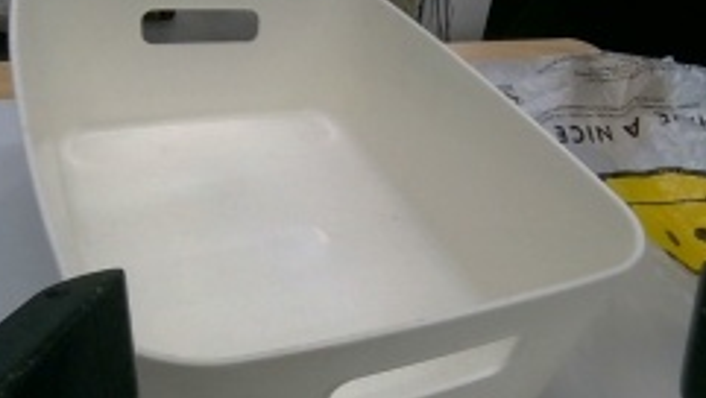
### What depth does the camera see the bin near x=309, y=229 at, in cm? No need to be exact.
35

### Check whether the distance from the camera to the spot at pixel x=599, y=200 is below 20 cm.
No.

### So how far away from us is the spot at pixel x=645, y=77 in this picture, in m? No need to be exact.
0.49

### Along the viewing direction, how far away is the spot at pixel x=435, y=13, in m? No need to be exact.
1.88

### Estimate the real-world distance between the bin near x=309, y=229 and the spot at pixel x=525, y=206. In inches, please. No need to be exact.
5

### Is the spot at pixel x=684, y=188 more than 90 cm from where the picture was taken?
No.

